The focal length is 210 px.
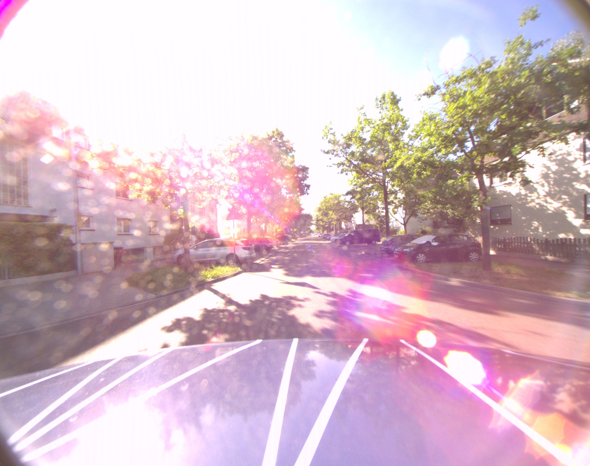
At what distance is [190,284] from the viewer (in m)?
7.25

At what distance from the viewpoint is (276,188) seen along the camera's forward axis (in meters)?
24.1

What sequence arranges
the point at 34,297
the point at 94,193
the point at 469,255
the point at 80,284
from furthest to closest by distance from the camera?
the point at 94,193 → the point at 469,255 → the point at 80,284 → the point at 34,297

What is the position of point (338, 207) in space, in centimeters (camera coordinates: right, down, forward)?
(833, -542, 4041)

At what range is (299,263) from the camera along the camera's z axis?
1182 cm

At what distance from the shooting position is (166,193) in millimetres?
9372

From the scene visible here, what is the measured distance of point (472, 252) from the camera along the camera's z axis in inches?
393

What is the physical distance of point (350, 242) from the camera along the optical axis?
25143 millimetres

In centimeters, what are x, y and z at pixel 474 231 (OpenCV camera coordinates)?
(1445, -27, 1678)

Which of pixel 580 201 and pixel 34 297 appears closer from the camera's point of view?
pixel 34 297

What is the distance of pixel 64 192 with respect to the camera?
483 inches

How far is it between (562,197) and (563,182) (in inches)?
29.8

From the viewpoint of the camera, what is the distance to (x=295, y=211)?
119 ft

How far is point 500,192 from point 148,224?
92.3 ft

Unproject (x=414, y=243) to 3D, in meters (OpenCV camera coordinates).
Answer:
(6.51, 0.45, 11.37)

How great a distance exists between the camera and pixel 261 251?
20.5 m

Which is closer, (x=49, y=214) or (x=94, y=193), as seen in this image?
(x=49, y=214)

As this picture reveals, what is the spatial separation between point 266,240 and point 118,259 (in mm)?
11509

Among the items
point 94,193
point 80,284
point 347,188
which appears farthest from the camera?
point 347,188

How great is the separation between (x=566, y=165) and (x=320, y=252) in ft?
48.4

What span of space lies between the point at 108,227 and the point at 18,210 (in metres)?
4.75

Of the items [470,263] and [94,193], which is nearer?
[470,263]

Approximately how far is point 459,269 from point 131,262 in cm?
1796
